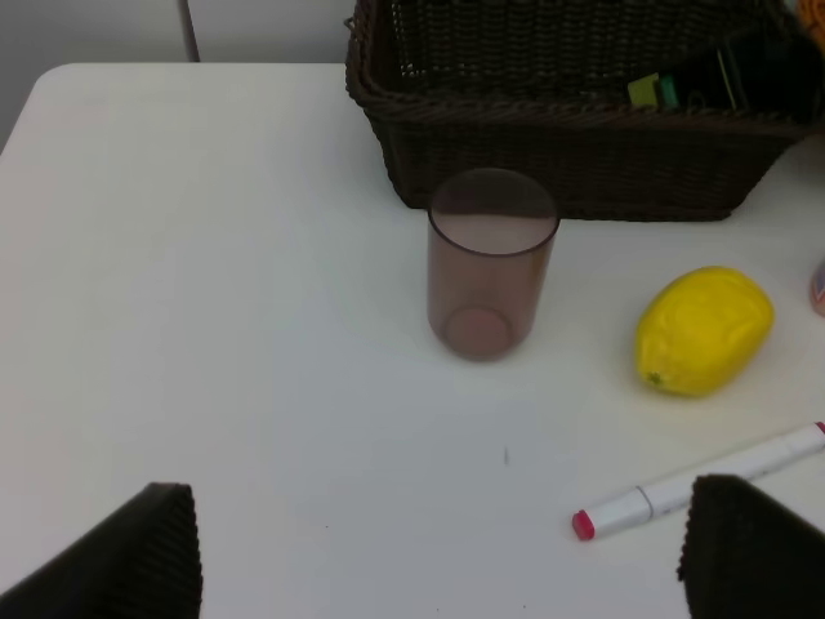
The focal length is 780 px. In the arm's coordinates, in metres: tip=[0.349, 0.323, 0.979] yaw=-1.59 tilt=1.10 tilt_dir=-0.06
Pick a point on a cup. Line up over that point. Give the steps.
Cup: at (493, 265)
Spot straight below the gripper: below the image
Offset right in the image ≈ 0.046 m
Offset up in the image ≈ 0.207 m
Image right, in the arm's axes = (cos(yaw), sin(yaw)) = (cos(-1.59), sin(-1.59)) = (-0.019, -1.000)
Image up, in the arm's axes = (-sin(yaw), cos(yaw)) = (1.000, -0.019)
Move = offset right * image right + offset up * image up = 0.046 * (-0.019, -1.000) + 0.207 * (1.000, -0.019) = (0.206, -0.050) m
New position = tip + move = (0.349, 0.323) + (0.206, -0.050) = (0.555, 0.273) m
Length of the move = sqrt(0.206^2 + (-0.050)^2) = 0.212 m
Already lined up (within 0.02 m)? 0.212 >= 0.02, so no
